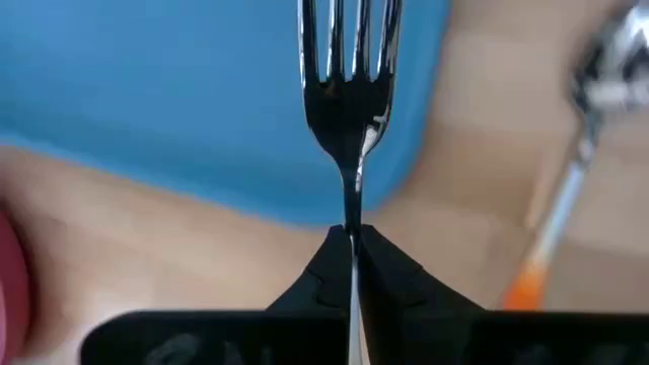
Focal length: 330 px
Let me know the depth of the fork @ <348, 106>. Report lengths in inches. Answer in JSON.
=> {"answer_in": 4.0}
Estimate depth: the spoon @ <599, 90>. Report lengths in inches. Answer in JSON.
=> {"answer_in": 6.2}
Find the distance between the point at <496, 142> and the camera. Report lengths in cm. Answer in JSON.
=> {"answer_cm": 17.6}
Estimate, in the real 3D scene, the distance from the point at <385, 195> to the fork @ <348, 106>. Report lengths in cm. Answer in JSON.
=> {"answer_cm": 9.9}
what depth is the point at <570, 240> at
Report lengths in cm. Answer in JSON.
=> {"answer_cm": 17.0}
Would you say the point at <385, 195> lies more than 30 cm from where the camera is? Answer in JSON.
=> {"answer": false}
